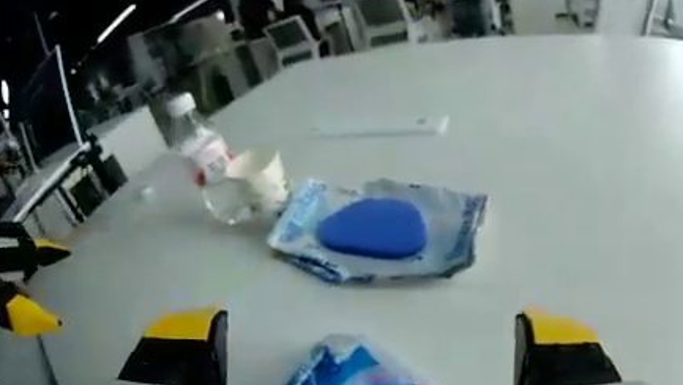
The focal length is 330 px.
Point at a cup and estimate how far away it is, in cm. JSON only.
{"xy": [259, 186], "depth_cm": 34.6}
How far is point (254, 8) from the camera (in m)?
3.173
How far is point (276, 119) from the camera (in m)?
0.736
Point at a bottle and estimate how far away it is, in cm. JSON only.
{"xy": [204, 147], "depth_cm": 36.4}
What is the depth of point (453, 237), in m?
0.288
